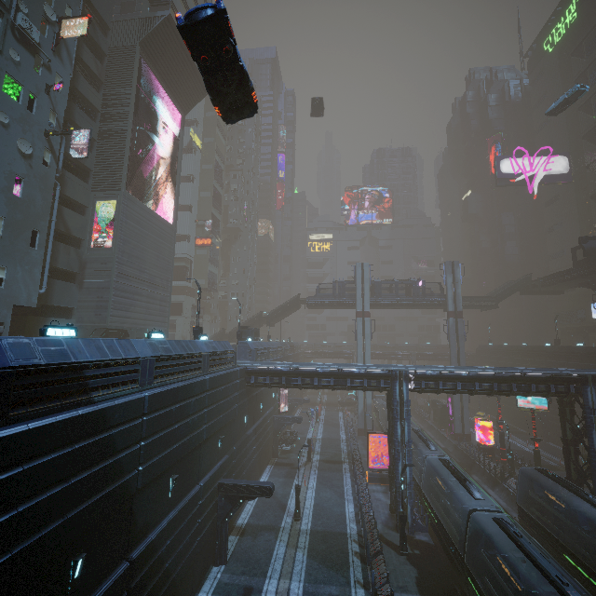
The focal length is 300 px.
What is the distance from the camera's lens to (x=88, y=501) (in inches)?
364

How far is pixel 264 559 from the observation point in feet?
64.0

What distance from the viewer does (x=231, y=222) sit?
74500 mm

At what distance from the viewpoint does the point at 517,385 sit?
22.8 meters

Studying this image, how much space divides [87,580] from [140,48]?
130 feet

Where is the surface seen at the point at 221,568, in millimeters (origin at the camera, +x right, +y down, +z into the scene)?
(-4806, 16922, 18641)

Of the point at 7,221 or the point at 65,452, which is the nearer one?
the point at 65,452

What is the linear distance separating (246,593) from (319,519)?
867 centimetres

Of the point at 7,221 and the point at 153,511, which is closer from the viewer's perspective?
the point at 153,511

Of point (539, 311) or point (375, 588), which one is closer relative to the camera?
point (375, 588)

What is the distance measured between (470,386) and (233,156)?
77.1 metres

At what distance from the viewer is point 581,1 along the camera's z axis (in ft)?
186

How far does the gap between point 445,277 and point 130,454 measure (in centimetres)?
4797

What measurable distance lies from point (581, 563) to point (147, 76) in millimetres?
90173

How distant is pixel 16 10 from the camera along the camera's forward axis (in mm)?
19125

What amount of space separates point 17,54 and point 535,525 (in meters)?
46.8

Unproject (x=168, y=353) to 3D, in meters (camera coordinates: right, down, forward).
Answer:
(-6.39, 2.73, 14.66)

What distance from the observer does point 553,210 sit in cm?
6394

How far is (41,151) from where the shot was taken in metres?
20.8

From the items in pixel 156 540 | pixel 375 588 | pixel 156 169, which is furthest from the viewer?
pixel 156 169

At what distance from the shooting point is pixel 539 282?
152ft

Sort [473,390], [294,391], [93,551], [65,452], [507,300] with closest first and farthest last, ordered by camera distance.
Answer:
1. [65,452]
2. [93,551]
3. [473,390]
4. [294,391]
5. [507,300]

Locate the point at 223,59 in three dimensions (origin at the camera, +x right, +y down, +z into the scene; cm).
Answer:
(-260, -840, 1048)
